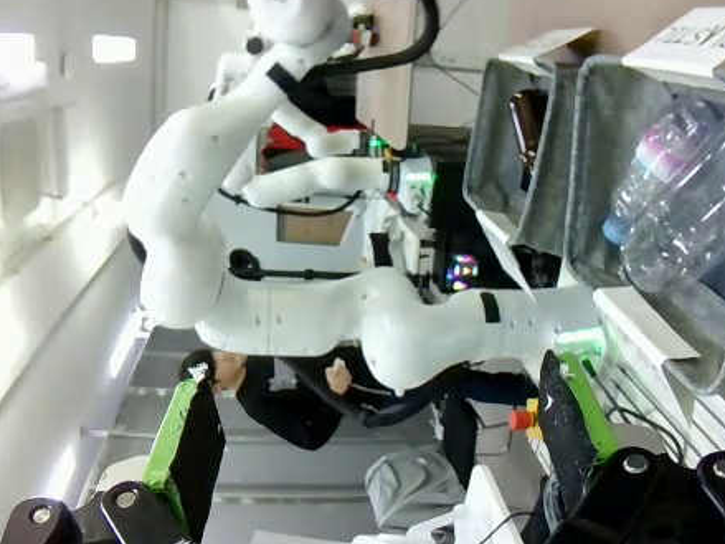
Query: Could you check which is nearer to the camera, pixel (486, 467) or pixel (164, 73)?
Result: Pixel (486, 467)
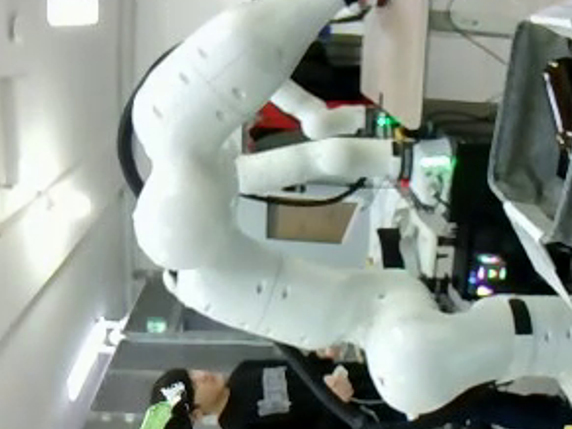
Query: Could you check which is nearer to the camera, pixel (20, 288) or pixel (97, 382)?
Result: Pixel (20, 288)
